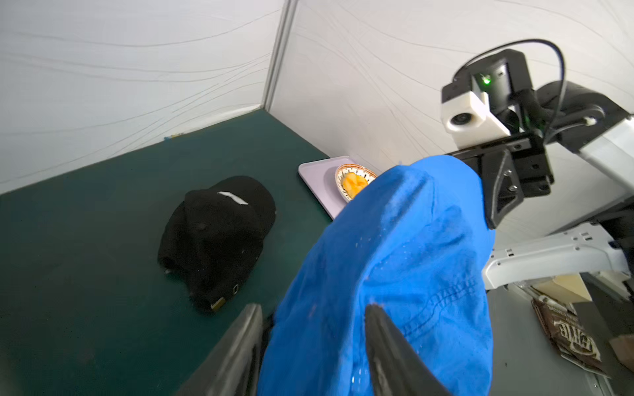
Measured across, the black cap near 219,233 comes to 18 centimetres.
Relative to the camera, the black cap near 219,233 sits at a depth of 37 centimetres.
